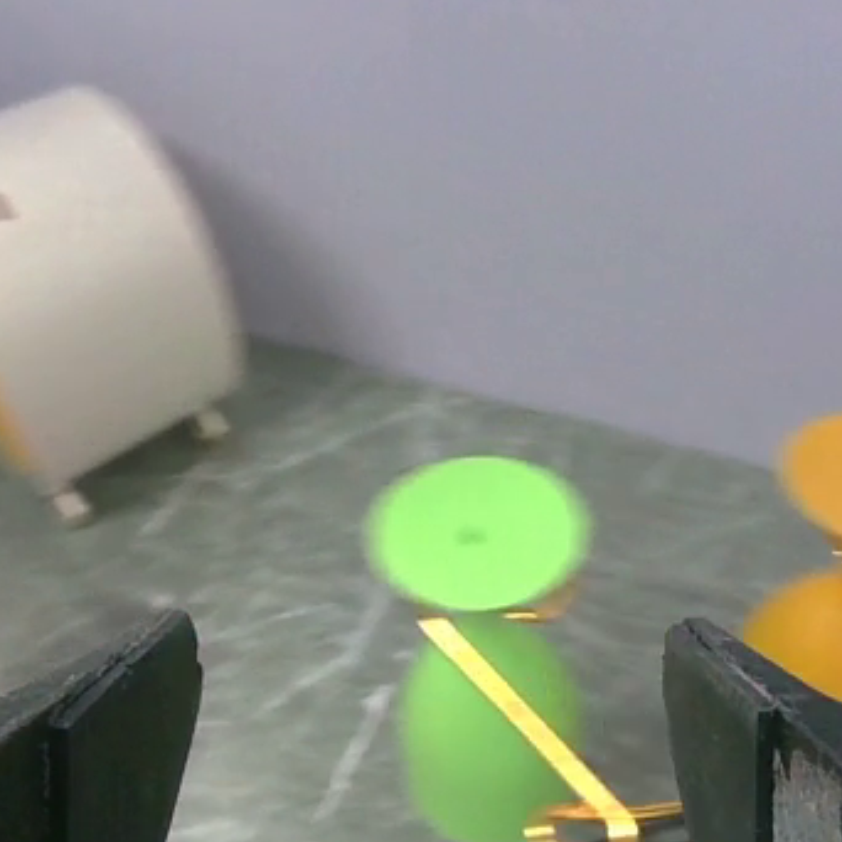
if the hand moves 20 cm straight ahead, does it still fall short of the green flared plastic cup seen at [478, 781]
no

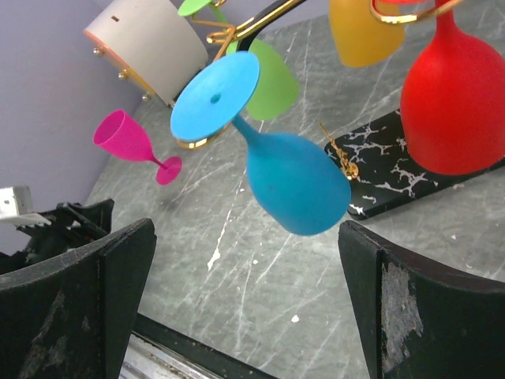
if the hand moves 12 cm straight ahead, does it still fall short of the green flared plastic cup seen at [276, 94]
yes

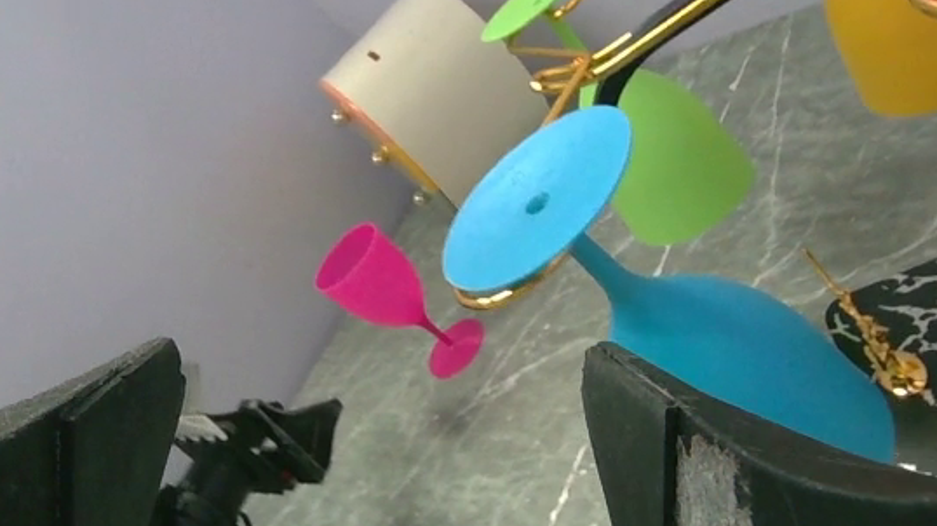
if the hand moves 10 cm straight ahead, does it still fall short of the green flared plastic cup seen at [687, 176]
yes

